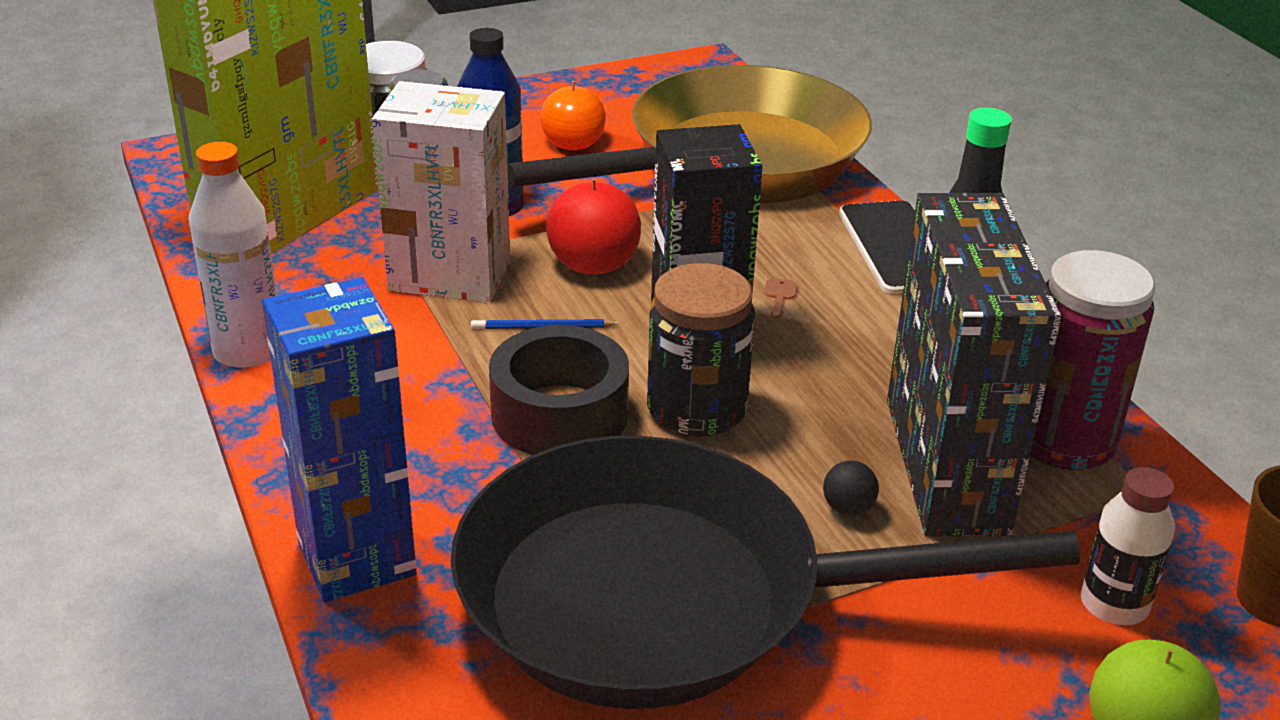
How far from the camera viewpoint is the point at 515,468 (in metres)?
1.052

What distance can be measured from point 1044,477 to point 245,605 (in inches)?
56.57

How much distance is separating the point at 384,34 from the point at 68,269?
123.9cm

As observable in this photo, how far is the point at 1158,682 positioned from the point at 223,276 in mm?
736

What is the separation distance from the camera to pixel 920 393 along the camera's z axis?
1080 millimetres

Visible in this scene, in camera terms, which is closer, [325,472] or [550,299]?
[325,472]

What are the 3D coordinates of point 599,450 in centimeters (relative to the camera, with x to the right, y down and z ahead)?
(-2.9, 6.5, 107.9)

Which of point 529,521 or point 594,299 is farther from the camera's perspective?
point 594,299

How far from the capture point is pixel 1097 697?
900 millimetres

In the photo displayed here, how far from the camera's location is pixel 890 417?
118.1 cm

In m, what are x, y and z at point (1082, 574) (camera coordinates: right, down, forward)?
(0.308, 0.149, 1.045)

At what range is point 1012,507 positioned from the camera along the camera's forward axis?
1056mm

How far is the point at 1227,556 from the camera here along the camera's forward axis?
106.3cm

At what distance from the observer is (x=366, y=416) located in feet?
3.071

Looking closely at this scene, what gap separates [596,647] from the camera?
0.971m

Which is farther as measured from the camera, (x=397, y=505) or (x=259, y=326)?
(x=259, y=326)

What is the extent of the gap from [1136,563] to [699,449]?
30.4cm
